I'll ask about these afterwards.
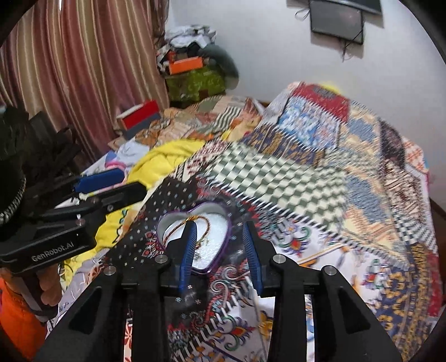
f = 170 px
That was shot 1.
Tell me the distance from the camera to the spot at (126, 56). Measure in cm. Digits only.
113.0
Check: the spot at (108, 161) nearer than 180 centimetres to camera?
yes
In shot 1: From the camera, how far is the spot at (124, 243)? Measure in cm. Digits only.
27.1
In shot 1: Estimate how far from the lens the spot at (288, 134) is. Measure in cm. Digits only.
45.8
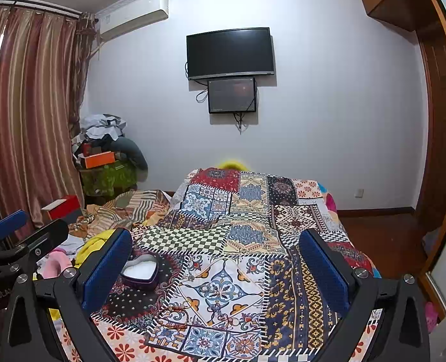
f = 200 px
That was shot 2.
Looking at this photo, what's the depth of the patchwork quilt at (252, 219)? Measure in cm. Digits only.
71.4
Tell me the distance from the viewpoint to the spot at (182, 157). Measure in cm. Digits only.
183.4
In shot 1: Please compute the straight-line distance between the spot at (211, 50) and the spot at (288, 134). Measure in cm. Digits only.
123.5
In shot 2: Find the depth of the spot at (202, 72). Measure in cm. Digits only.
148.7
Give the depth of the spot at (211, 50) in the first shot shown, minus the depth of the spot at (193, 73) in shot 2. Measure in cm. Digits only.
-36.3
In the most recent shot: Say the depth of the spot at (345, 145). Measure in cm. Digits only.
149.7
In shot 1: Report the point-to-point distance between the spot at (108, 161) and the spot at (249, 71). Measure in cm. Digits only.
138.8
